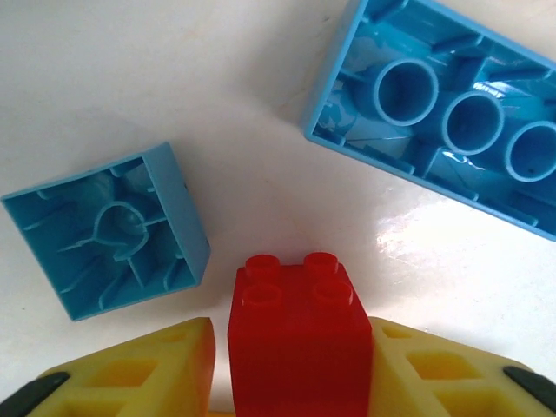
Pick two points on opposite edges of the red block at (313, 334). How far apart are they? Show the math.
Actual size ≈ 3.1 cm
Edge pixels: (228, 334), (371, 334)
Apparent size = 371 − 228 = 143 px
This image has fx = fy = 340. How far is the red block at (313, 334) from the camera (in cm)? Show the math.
Depth = focal length × actual size ÷ apparent size = 340 × 3.1 ÷ 143 = 7.4 cm
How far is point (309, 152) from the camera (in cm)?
9.2
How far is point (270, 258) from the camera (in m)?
0.097
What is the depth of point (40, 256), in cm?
7.3
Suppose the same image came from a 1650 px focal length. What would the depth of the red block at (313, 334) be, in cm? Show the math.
Depth = focal length × actual size ÷ apparent size = 1650 × 3.1 ÷ 143 = 35.8 cm
